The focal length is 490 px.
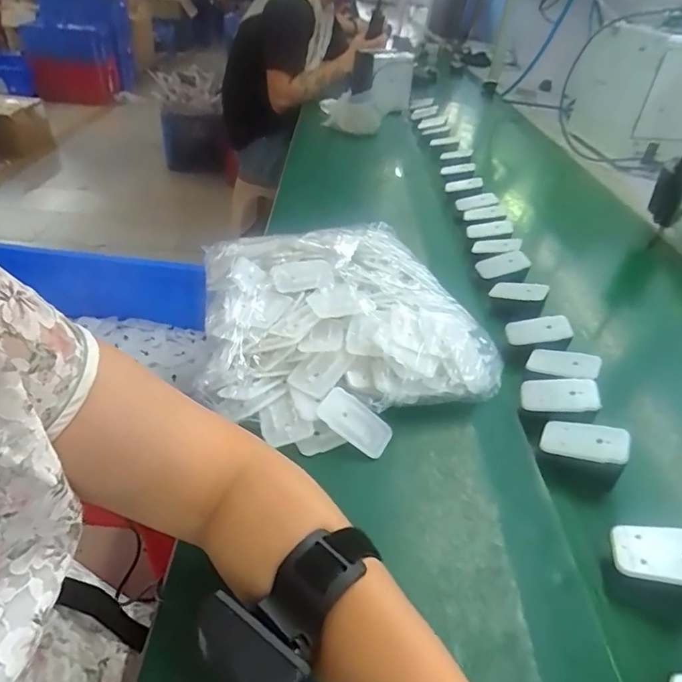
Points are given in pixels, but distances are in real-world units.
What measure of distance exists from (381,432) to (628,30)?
971 mm

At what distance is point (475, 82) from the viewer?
1.64m

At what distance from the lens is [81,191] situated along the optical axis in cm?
225.4

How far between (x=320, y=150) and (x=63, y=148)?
1.55m

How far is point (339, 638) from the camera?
8.94 inches

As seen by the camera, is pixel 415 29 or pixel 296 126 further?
pixel 415 29

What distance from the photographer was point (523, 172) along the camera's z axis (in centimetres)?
106.8

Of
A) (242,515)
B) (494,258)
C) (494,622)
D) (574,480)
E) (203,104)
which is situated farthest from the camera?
(203,104)

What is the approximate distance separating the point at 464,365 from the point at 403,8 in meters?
2.47

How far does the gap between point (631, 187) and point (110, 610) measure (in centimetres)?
115.0

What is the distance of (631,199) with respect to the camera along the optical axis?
97.6 cm

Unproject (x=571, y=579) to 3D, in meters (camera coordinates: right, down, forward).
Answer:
(0.167, 0.173, 0.355)

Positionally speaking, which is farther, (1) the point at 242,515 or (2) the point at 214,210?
(2) the point at 214,210

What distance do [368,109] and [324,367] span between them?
776 mm

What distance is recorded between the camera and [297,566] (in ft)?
0.82

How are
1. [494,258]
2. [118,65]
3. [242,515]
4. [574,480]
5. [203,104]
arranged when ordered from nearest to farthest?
1. [242,515]
2. [574,480]
3. [494,258]
4. [203,104]
5. [118,65]

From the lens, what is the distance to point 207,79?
219.0 cm

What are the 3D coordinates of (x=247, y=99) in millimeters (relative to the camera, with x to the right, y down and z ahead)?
(-255, -661, 1344)

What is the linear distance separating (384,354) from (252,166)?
119.7 cm

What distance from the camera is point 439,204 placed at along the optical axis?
89.8 cm

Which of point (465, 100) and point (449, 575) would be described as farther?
point (465, 100)

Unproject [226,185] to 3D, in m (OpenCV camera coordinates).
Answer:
(-0.501, -0.682, 2.147)

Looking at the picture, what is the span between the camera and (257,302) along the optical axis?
20.54 inches
